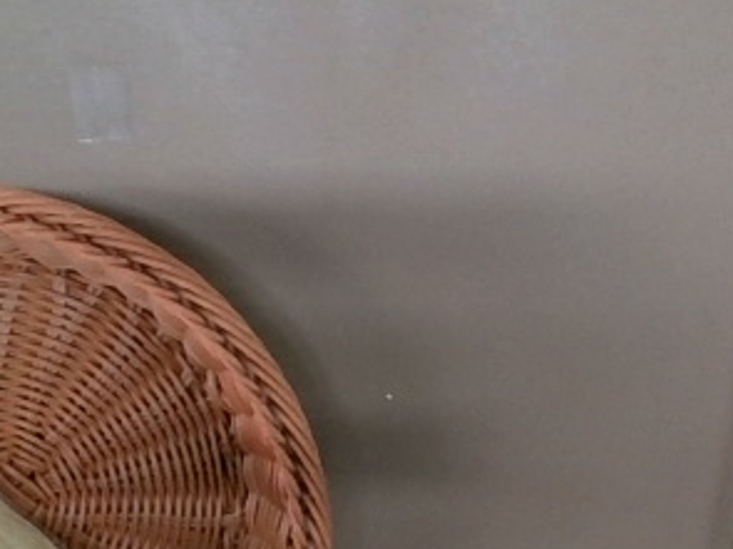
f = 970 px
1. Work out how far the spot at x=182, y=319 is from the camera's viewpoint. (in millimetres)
That's 373 mm.
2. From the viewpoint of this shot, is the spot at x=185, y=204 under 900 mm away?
Yes.
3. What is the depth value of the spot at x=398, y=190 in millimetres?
It's about 420 mm away.
